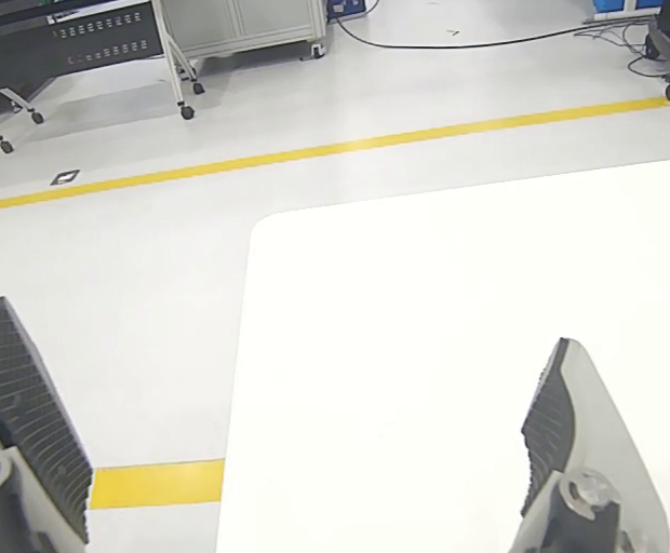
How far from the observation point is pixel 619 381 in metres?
0.330

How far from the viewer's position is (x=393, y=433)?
0.323 metres

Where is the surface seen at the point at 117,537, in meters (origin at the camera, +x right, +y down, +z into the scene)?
(-0.453, 0.543, 1.004)

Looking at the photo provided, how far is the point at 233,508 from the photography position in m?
0.299

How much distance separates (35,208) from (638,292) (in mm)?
2388

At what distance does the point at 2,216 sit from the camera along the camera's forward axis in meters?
2.184

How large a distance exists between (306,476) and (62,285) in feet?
5.599

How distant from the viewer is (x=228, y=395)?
4.181 ft

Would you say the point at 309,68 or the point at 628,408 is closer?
the point at 628,408

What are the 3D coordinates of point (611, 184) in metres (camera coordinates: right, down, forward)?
(0.253, -0.084, 0.491)

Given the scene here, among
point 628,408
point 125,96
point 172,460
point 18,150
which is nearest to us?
point 628,408

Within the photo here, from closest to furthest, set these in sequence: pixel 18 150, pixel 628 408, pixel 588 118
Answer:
pixel 628 408 → pixel 588 118 → pixel 18 150

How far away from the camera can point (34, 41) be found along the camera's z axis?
2613mm

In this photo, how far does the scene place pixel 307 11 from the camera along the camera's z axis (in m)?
3.067

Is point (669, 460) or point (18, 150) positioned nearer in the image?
point (669, 460)

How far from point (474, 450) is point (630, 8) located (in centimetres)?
325.8

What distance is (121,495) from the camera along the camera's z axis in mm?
1076

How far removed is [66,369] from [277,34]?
8.006ft

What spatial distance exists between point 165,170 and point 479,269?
6.894 feet

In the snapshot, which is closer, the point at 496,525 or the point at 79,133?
the point at 496,525

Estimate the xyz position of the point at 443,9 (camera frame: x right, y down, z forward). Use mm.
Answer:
(685, -1689, 3409)

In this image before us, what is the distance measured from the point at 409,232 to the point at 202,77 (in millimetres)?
3017

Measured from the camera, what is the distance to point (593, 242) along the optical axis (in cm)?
43.3
